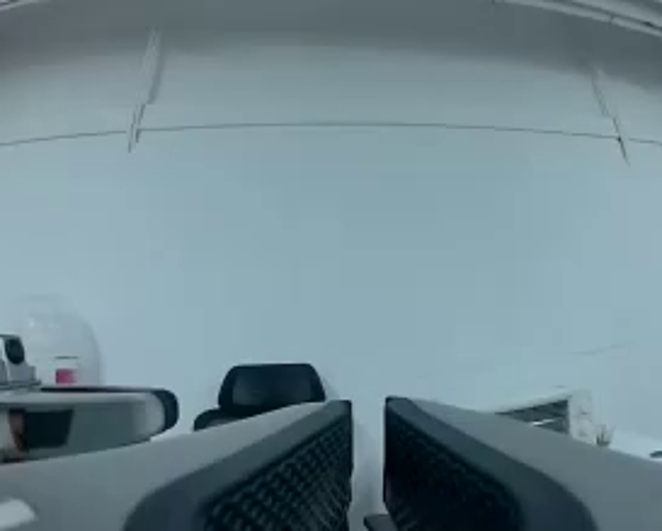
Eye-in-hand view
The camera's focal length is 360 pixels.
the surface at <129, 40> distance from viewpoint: 1.65 meters
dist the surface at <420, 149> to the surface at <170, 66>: 1.31 meters
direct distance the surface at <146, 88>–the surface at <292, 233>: 1.06 meters
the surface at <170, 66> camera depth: 1.62 meters
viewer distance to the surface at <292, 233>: 1.46 meters
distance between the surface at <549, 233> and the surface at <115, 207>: 1.92 meters
